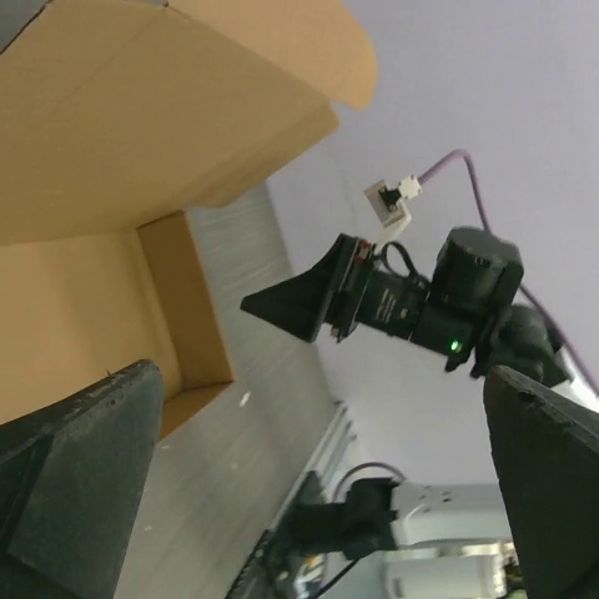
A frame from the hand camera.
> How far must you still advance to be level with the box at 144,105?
20.4 cm or so.
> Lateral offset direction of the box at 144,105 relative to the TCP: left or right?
Left, that's it.
